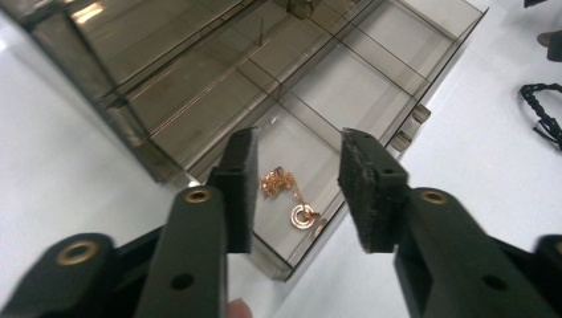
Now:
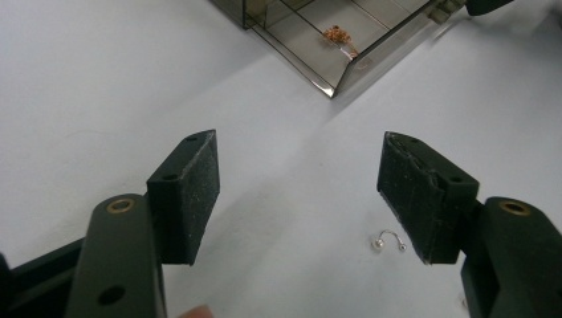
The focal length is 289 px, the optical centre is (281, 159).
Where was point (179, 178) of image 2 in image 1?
on the gripper
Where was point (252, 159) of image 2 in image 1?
out of view
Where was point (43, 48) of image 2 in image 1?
out of view
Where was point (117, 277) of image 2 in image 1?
on the gripper
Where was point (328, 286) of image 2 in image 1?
out of view
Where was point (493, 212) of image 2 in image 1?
on the gripper
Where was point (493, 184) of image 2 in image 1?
out of view
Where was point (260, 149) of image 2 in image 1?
out of view
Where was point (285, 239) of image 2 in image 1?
out of view
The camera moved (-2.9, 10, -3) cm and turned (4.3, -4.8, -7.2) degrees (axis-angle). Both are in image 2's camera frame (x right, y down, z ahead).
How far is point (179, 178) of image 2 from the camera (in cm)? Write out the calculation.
Same point in image 1: it moves with the camera, so can't triangulate
Depth: about 7.2 cm
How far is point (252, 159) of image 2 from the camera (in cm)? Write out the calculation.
Same point in image 1: out of view, so can't triangulate
Depth: about 14.8 cm
